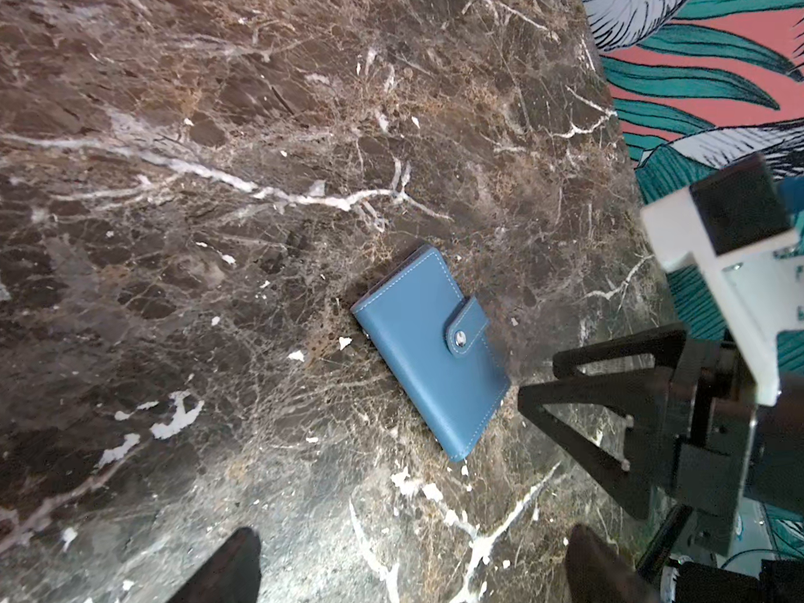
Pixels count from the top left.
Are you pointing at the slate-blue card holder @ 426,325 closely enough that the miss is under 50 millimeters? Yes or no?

Yes.

